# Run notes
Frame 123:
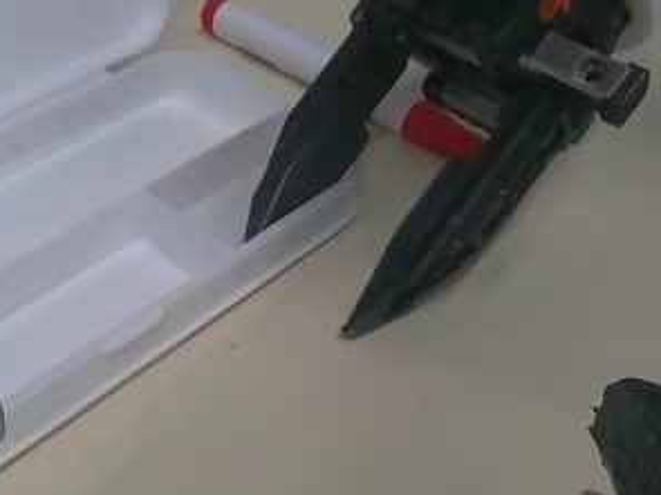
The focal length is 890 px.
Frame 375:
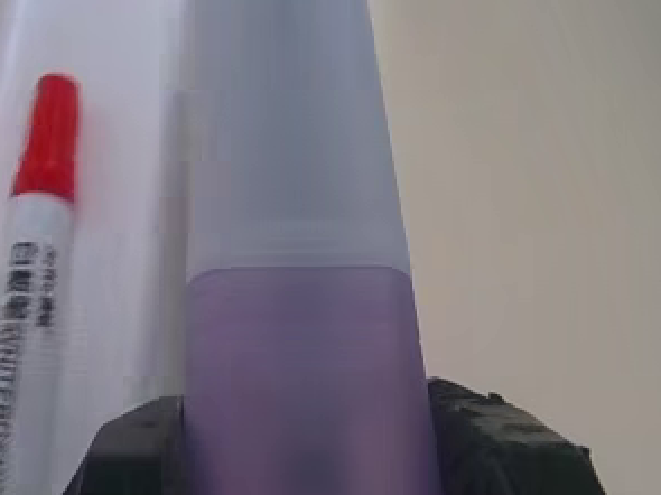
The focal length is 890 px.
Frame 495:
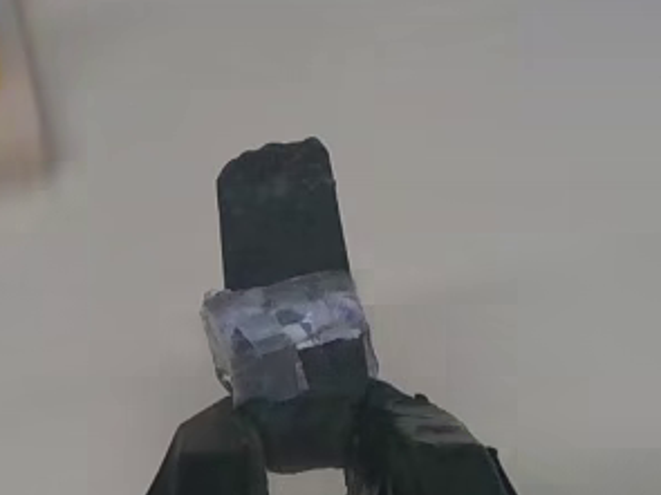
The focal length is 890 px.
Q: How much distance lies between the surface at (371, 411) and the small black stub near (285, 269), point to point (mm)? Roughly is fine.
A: 20 millimeters
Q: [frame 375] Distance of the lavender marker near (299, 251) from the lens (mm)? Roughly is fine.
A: 102 millimeters
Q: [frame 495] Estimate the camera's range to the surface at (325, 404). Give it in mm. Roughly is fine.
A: 93 millimeters
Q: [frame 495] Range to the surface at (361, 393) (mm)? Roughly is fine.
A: 94 millimeters
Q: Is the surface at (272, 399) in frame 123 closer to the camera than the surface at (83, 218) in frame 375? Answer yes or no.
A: No
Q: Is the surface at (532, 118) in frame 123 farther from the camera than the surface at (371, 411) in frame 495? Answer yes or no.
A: Yes
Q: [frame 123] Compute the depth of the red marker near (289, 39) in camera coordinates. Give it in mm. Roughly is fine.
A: 329 millimeters
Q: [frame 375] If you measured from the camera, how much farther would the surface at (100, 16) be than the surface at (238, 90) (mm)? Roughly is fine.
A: 93 millimeters
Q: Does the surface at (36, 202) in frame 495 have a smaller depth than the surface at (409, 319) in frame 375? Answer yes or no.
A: No
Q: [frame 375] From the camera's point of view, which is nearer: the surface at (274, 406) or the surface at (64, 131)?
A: The surface at (274, 406)
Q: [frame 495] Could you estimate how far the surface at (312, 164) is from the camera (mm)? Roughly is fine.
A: 109 millimeters
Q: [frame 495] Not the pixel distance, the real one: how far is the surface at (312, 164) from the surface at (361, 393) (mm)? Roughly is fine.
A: 30 millimeters
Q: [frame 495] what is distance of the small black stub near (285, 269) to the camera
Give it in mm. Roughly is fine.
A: 101 millimeters
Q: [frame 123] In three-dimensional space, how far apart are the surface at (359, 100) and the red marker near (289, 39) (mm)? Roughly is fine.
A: 89 millimeters
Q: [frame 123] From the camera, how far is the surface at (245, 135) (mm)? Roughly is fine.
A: 285 millimeters
